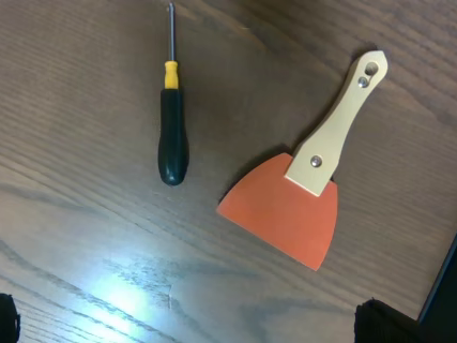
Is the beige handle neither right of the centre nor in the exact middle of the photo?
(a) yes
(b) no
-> b
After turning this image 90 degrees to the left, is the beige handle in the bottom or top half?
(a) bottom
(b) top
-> b
